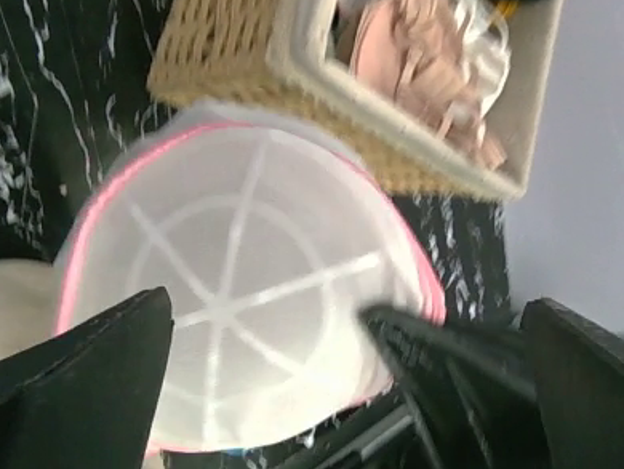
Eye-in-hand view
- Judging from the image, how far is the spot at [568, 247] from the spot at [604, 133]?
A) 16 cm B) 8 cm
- A)
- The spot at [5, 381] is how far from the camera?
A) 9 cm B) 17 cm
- A)
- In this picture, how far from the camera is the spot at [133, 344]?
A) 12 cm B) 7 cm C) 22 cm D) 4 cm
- A)
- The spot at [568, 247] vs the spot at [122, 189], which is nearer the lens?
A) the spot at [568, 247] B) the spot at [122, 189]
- B)
